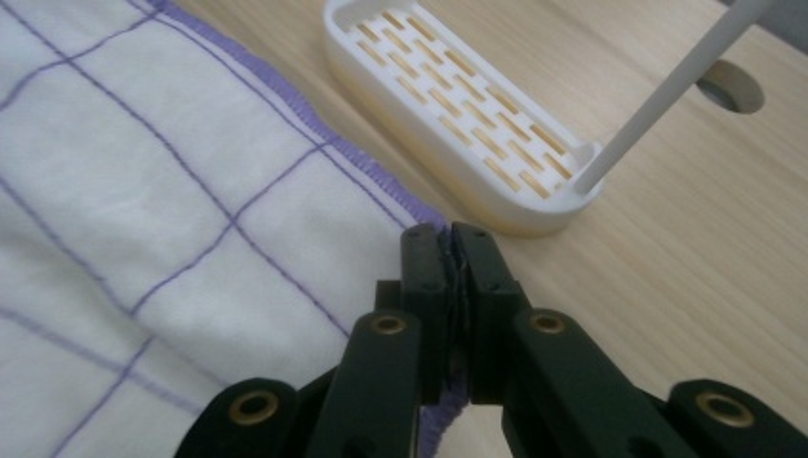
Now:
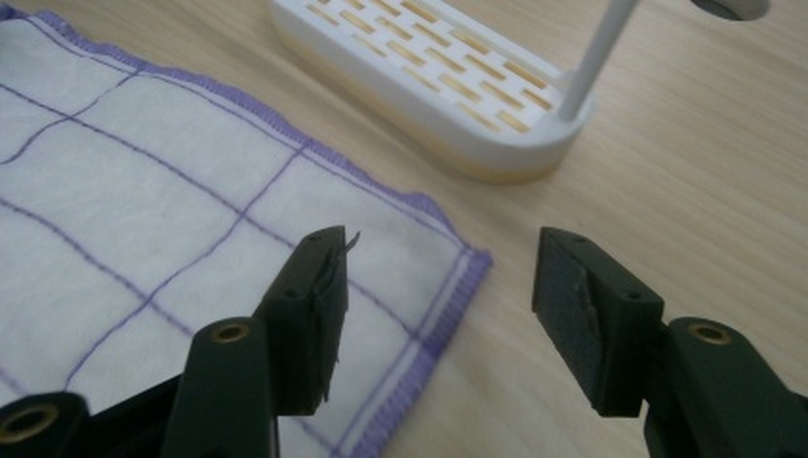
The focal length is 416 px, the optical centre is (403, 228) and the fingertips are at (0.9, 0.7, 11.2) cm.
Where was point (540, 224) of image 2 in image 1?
[543, 278]
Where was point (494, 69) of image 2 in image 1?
[521, 130]
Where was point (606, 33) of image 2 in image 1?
[641, 122]
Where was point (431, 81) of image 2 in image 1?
[465, 133]
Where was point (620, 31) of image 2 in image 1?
[654, 122]
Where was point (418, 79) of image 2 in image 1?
[453, 130]
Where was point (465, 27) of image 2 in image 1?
[500, 85]
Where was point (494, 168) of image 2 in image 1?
[511, 223]
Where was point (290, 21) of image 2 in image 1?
[341, 54]
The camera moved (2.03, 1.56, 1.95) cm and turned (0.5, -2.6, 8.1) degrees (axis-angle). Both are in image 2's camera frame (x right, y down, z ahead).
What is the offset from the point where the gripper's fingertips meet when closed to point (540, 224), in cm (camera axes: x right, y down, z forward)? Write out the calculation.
In image 1: (543, 278)
Lens distortion: small
Without the rotation = (543, 278) rotated by (-0.5, 2.6, -8.1) degrees = (570, 261)
Disparity in y = 261 - 224 = 37 px
Pixels from centre = 261 - 228 = 33 px
Depth = (focal length × move down - pixels from centre × move ahead) / disparity = (416 × 1.56 - 33 × 1.95) / 37 = (648.96 - 64.35) / 37 = 584.61 / 37 = 15.8 cm
Right of the camera = (x - centre x) × depth / focal length = (540 - 403) × 15.8 / 416 = 5.2 cm
Down from the camera = (y - centre y) × depth / focal length = (224 - 228) × 15.8 / 416 = -0.2 cm
Offset = (right, down, depth) - fingertips = (5.2, -0.2, 15.8) - (0.9, 0.7, 11.2) = (4.3, -0.9, 4.6) cm
Would closing now pinch that exact spot? no
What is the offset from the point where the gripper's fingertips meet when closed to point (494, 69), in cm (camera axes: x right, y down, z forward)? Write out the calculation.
In image 1: (521, 130)
Lens distortion: small
Without the rotation = (521, 130) rotated by (-0.5, 2.6, -8.1) degrees = (526, 115)
Disparity in y = 115 - 69 = 46 px
Pixels from centre = 115 - 228 = -113 px
Depth = (focal length × move down - pixels from centre × move ahead) / disparity = (416 × 1.56 - (-113) × 1.95) / 46 = (648.96 - (-220.35)) / 46 = 869.31 / 46 = 18.9 cm
Right of the camera = (x - centre x) × depth / focal length = (494 - 403) × 18.9 / 416 = 4.1 cm
Down from the camera = (y - centre y) × depth / focal length = (69 - 228) × 18.9 / 416 = -7.2 cm
Offset = (right, down, depth) - fingertips = (4.1, -7.2, 18.9) - (0.9, 0.7, 11.2) = (3.2, -7.9, 7.7) cm
Would closing now pinch that exact spot? no
